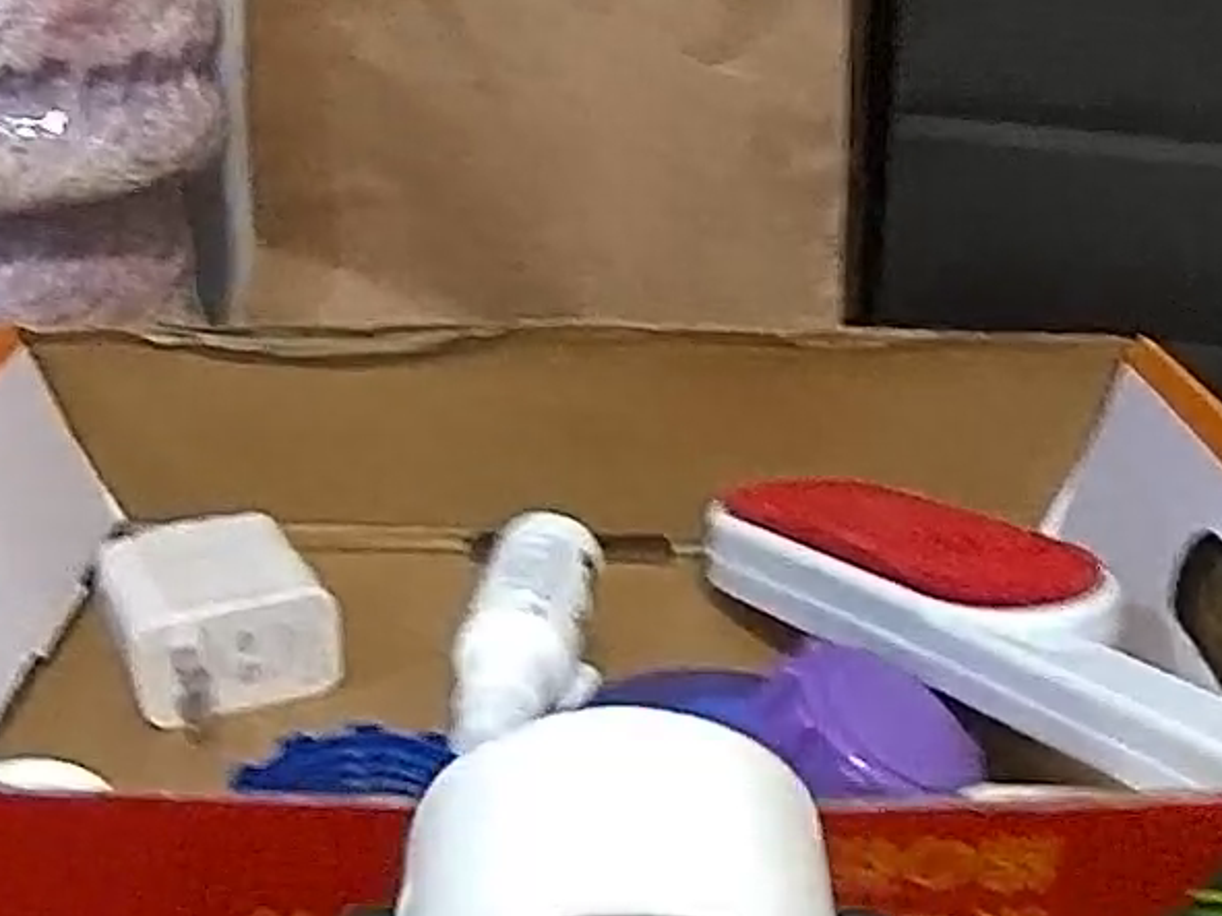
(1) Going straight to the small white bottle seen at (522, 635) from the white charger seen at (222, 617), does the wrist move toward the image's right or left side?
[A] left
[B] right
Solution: [B] right
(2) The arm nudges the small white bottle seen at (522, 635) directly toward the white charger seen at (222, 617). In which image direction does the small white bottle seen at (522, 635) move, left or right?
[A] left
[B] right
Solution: [A] left
